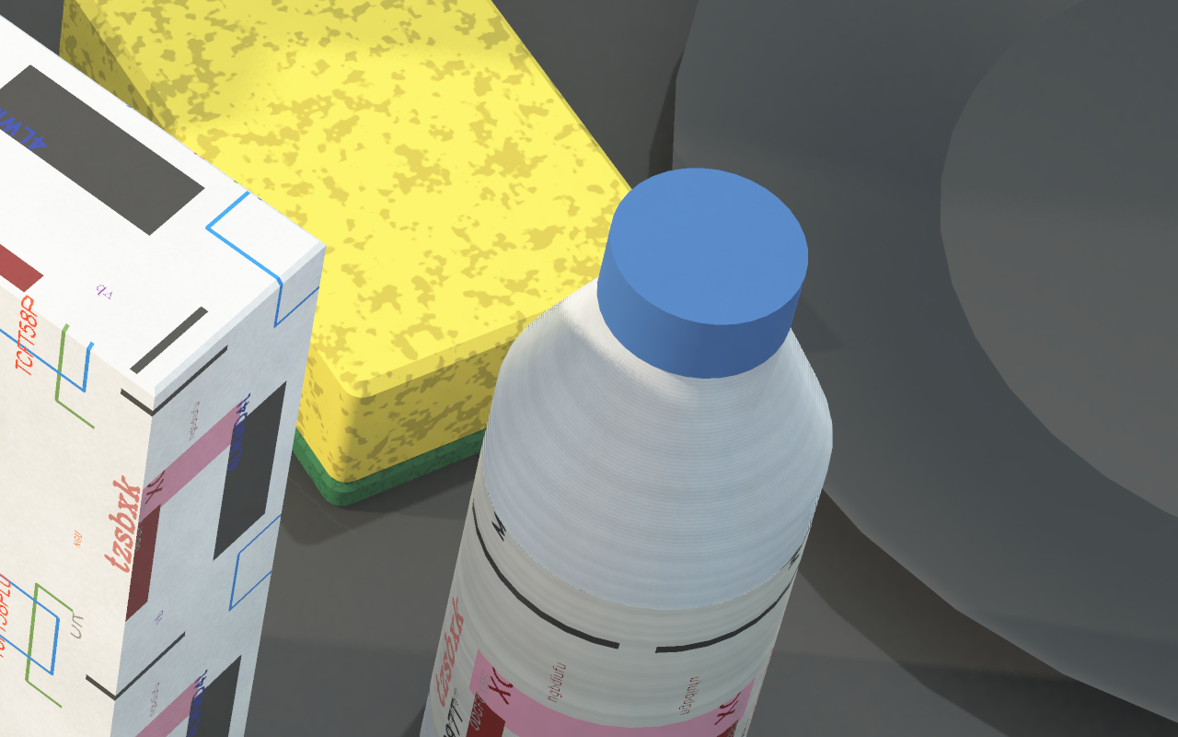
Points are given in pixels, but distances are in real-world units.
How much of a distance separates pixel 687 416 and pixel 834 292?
0.534 feet

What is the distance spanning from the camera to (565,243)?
34.84 inches

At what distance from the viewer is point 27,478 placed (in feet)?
2.344

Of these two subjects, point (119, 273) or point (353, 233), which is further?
point (353, 233)

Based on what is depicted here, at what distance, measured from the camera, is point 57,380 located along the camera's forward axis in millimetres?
693

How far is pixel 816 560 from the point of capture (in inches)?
35.19

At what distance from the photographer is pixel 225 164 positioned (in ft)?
2.902

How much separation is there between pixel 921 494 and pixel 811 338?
0.124 feet

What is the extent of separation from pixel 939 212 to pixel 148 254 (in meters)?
0.279

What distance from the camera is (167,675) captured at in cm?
75.0

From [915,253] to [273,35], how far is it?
126mm

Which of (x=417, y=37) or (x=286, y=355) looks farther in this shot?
(x=417, y=37)

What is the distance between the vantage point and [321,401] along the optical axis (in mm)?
871

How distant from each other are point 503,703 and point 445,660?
2.0 centimetres

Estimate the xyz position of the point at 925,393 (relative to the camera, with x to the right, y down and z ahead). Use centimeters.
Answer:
(6.0, 0.5, 90.8)

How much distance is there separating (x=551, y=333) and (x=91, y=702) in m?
0.093

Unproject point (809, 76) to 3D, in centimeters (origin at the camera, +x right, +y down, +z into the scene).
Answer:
(4.1, -5.5, 94.7)

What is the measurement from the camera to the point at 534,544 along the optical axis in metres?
0.779

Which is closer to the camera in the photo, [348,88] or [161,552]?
[161,552]

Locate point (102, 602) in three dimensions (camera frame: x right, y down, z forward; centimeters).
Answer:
(-7.0, 3.3, 72.2)

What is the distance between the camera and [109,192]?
70.0cm
